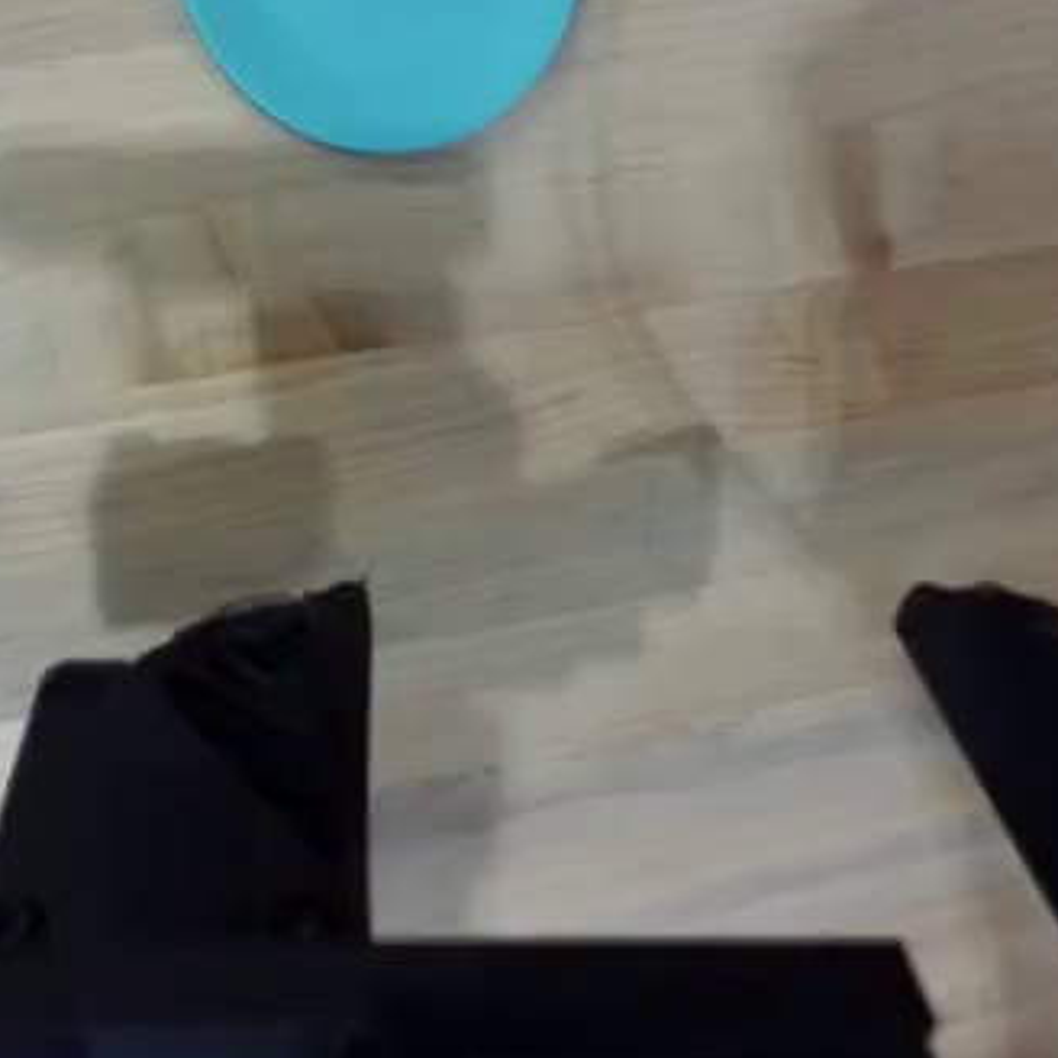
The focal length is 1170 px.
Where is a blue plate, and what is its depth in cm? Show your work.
Position in the image: (385, 33)
Edges: (208, 45), (556, 45)
Span in the image = 556 - 208 = 348 px
Physical span ≈ 9.8 cm
Distance = focal length * physical span / span in the image = 1170 * 9.8 / 348 = 32.9 cm
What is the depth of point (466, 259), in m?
0.349
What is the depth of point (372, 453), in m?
0.354
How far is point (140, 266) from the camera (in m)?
0.333
